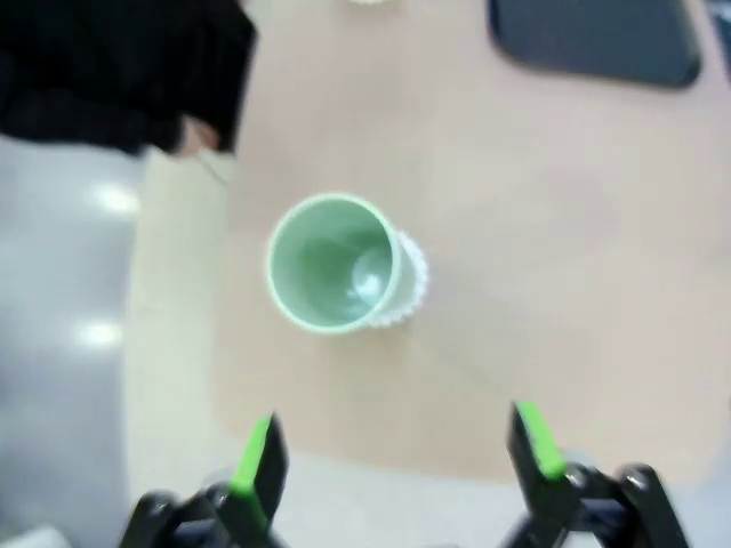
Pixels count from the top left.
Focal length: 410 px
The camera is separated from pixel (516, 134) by 38.2 centimetres.
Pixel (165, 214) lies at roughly 156.5 centimetres from the camera.
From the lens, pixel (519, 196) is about 37.9 centimetres away.
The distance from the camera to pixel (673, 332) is 33.0 centimetres.
